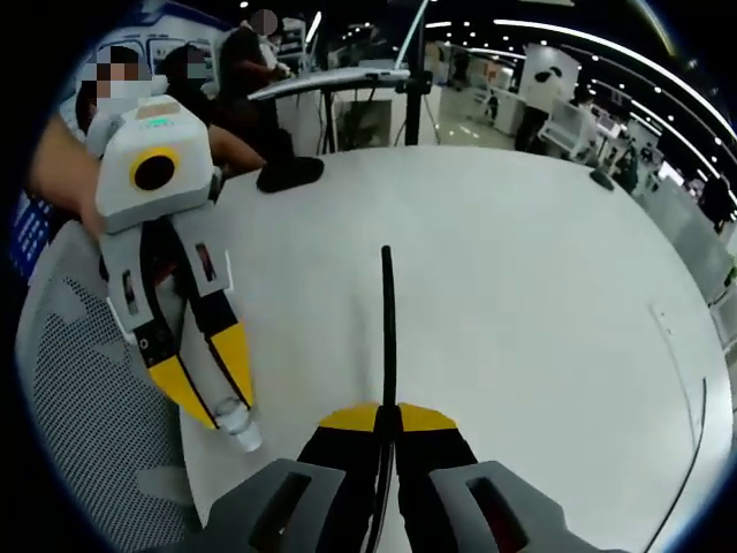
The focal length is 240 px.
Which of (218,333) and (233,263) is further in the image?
(233,263)

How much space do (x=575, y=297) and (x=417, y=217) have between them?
0.20 metres

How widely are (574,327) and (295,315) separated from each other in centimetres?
26.0

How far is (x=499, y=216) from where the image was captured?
279 millimetres

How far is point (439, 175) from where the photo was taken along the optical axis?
33.4 cm

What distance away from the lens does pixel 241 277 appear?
0.21 m

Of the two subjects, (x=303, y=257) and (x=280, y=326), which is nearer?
(x=280, y=326)

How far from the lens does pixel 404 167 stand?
0.34 m

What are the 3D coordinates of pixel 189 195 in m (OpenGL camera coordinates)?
(-0.110, 0.053, -0.102)

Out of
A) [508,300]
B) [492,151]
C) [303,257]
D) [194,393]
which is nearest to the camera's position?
[194,393]

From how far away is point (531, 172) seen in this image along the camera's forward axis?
0.39 m

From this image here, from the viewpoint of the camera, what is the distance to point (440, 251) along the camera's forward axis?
0.767 ft

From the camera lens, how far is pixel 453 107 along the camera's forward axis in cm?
356.6

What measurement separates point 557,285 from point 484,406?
0.533ft

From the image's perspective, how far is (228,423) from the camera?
99 millimetres

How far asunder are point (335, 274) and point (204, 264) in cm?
11.5

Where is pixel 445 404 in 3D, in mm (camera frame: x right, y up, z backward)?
(45, -80, -147)
